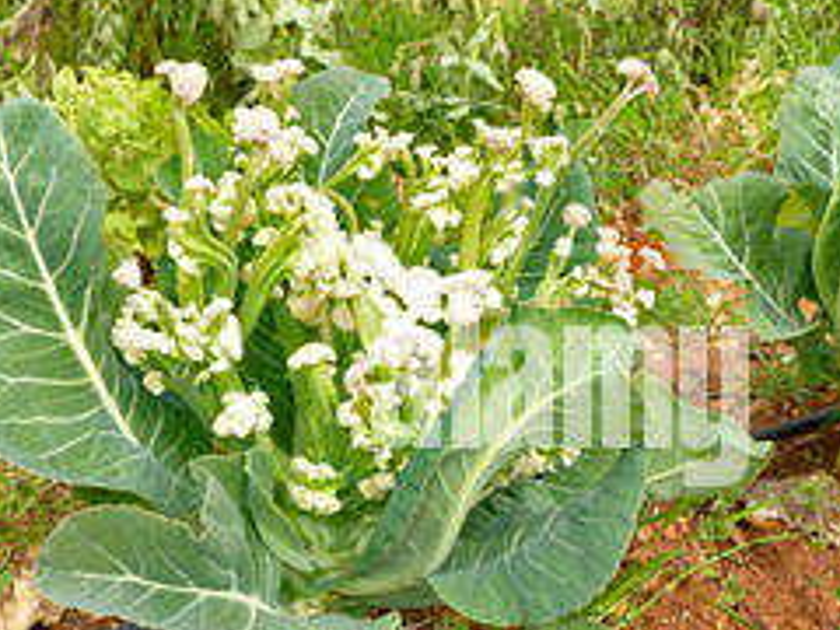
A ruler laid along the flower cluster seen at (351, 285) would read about 16.2 in.
